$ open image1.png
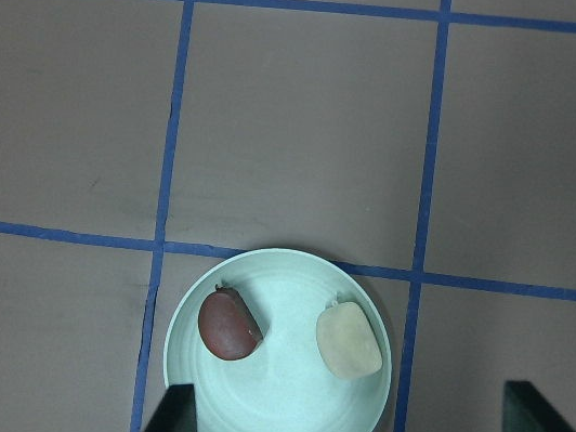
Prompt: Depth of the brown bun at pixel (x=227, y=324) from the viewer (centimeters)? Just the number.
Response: 43.3

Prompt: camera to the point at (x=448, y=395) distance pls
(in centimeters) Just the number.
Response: 44.8

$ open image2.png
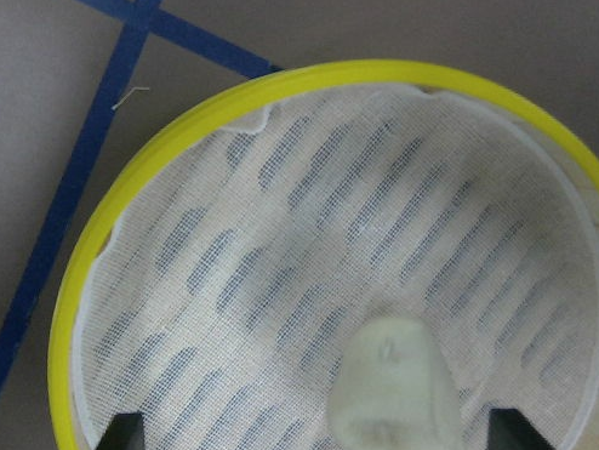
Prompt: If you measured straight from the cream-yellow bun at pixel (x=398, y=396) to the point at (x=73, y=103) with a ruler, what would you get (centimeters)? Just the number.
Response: 18.4

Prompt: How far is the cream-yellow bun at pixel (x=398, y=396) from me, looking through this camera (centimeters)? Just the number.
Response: 24.5

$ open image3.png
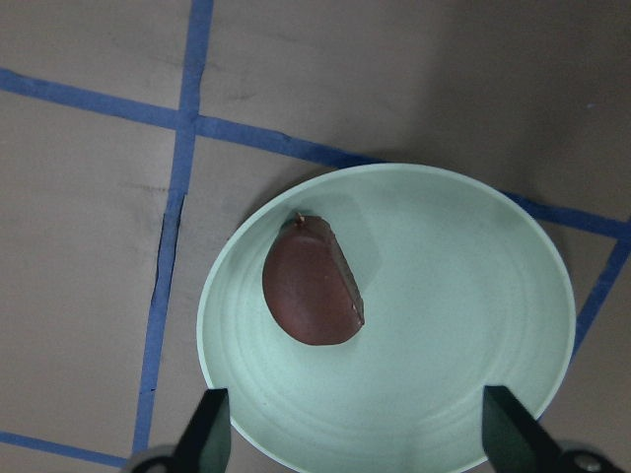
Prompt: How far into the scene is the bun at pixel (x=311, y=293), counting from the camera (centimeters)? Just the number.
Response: 21.7

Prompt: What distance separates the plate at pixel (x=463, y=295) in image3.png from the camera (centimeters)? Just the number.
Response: 25.6

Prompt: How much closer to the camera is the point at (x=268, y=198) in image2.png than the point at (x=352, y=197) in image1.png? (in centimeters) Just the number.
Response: 24.8

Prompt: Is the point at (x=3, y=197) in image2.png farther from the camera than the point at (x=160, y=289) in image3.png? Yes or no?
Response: No.

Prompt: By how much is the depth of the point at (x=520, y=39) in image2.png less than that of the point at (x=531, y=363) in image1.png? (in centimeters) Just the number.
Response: 18.9

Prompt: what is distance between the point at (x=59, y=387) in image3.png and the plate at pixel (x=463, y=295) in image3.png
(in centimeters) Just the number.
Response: 25.7

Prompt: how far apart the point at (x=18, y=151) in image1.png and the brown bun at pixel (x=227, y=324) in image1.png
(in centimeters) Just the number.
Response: 27.6

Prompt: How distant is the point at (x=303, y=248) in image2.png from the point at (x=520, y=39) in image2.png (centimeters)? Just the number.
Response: 13.5

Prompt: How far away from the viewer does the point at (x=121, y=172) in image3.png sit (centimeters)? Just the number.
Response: 24.1

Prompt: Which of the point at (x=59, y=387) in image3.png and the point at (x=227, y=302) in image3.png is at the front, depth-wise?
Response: point at (x=227, y=302) in image3.png

